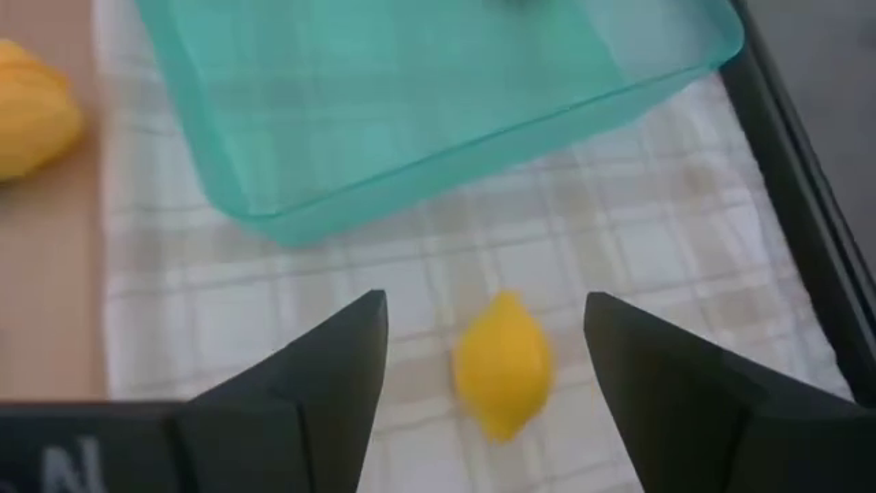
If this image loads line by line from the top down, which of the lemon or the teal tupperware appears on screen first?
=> the teal tupperware
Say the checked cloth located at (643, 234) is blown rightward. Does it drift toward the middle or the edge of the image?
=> the edge
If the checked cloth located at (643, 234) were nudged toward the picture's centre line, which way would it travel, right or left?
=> left
